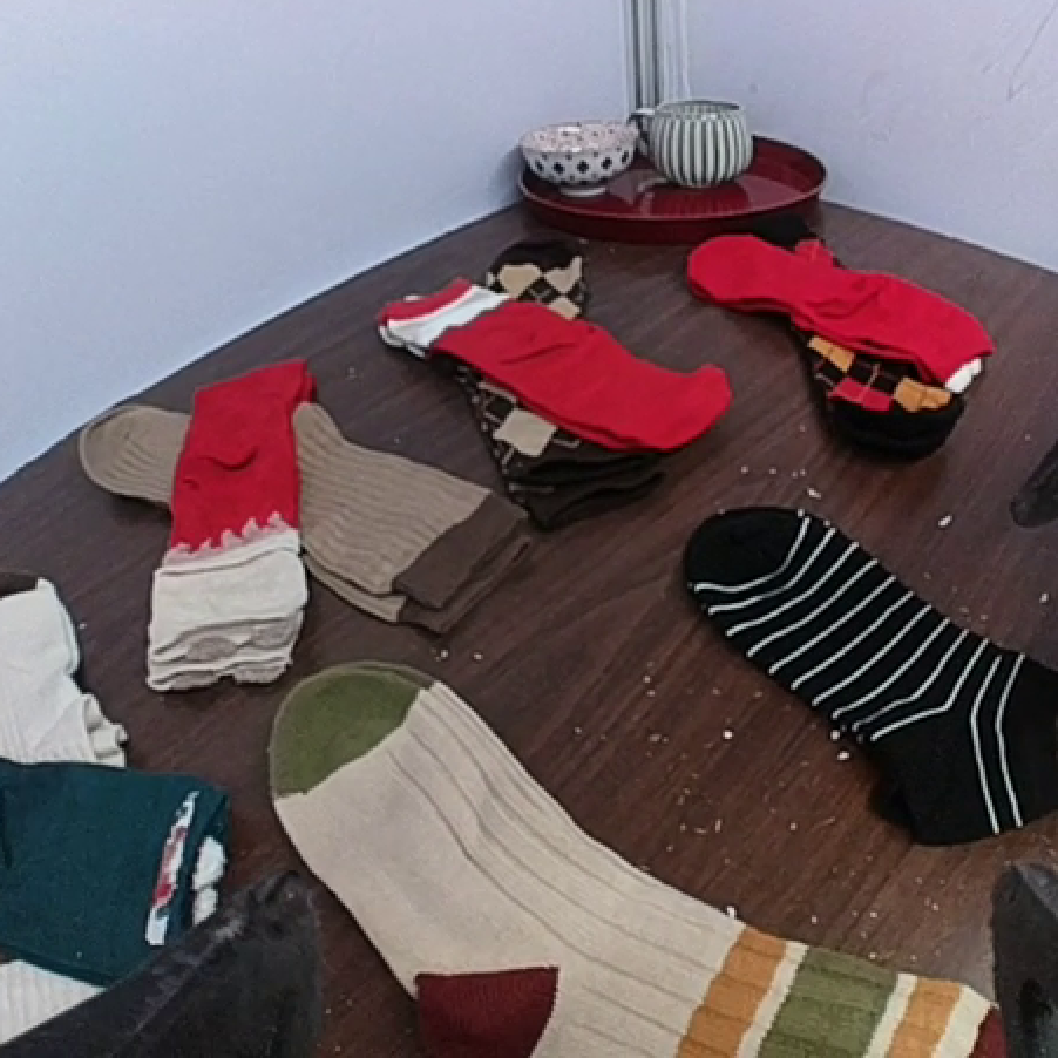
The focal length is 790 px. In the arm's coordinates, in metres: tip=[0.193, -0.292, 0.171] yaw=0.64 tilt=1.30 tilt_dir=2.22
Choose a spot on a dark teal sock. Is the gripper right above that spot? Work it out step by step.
Dark teal sock: at (41, 850)
Spot straight below the gripper: below the image
Error right in the image ≈ -0.249 m
Error up in the image ≈ 0.051 m
Image right, in the arm's axes = (cos(yaw), sin(yaw)) = (cos(0.64), sin(0.64)) = (0.802, 0.597)
Image up, in the arm's axes = (-sin(yaw), cos(yaw)) = (-0.597, 0.802)
Move = error right · image right + error up · image up = -0.249 · (0.802, 0.597) + 0.051 · (-0.597, 0.802) = (-0.230, -0.108) m
Goal = tip + move = (0.193, -0.292) + (-0.230, -0.108) = (-0.037, -0.400) m
Distance to move = √((-0.230)² + (-0.108)²) = 0.254 m
Lined up (within 0.02 m)? 0.254 ≥ 0.02, so no
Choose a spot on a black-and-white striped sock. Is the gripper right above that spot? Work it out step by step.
Black-and-white striped sock: at (885, 650)
Spot straight below the gripper: below the image
Error right in the image ≈ 0.089 m
Error up in the image ≈ 0.167 m
Image right, in the arm's axes = (cos(yaw), sin(yaw)) = (cos(0.64), sin(0.64)) = (0.802, 0.597)
Image up, in the arm's axes = (-sin(yaw), cos(yaw)) = (-0.597, 0.802)
Move = error right · image right + error up · image up = 0.089 · (0.802, 0.597) + 0.167 · (-0.597, 0.802) = (-0.028, 0.187) m
Goal = tip + move = (0.193, -0.292) + (-0.028, 0.187) = (0.165, -0.105) m
Distance to move = √((-0.028)² + 0.187²) = 0.189 m
Lined up (within 0.02 m)? 0.189 ≥ 0.02, so no
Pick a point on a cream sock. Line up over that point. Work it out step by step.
Cream sock: at (19, 667)
Spot straight below the gripper: below the image
Error right in the image ≈ -0.326 m
Error up in the image ≈ 0.144 m
Image right, in the arm's axes = (cos(yaw), sin(yaw)) = (cos(0.64), sin(0.64)) = (0.802, 0.597)
Image up, in the arm's axes = (-sin(yaw), cos(yaw)) = (-0.597, 0.802)
Move = error right · image right + error up · image up = -0.326 · (0.802, 0.597) + 0.144 · (-0.597, 0.802) = (-0.347, -0.079) m
Goal = tip + move = (0.193, -0.292) + (-0.347, -0.079) = (-0.154, -0.371) m
Distance to move = √((-0.347)² + (-0.079)²) = 0.356 m
Lined up before the move (within 0.02 m)? 0.356 ≥ 0.02, so no
